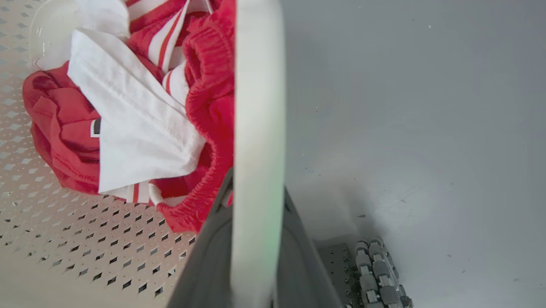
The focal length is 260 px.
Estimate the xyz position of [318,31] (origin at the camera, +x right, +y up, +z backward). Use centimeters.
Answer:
(7.0, 19.3, -42.2)

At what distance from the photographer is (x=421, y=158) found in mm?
476

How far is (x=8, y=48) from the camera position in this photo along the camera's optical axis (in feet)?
0.75

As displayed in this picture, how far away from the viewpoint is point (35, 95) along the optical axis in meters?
0.23

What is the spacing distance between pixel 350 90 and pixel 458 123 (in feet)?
0.58

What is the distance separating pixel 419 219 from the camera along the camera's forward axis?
1.730 ft

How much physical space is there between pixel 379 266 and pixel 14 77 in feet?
1.93

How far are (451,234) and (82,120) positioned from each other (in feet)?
2.04

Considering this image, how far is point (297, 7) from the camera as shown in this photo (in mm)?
418

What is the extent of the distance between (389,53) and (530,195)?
346 millimetres

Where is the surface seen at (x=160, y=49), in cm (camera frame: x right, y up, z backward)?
(-8.4, 7.9, -19.0)

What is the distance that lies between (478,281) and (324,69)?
0.53m

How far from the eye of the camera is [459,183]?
0.48 m

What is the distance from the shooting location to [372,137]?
475 millimetres

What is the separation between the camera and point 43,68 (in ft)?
0.81

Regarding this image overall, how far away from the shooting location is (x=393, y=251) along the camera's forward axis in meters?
0.56

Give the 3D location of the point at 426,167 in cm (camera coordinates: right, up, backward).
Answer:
(26.8, -2.4, -48.3)

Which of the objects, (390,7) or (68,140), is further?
(390,7)

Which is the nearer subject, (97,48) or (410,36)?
(97,48)

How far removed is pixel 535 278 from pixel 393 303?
302 millimetres

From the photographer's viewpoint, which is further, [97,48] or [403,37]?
[403,37]
